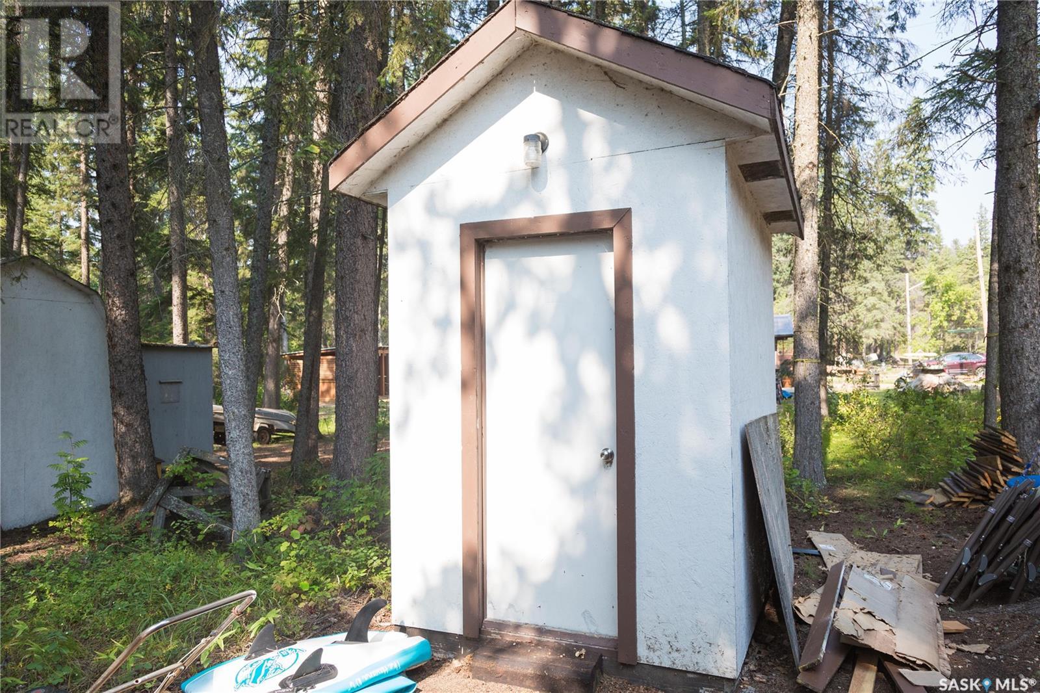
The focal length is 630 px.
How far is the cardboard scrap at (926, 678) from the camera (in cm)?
371.7
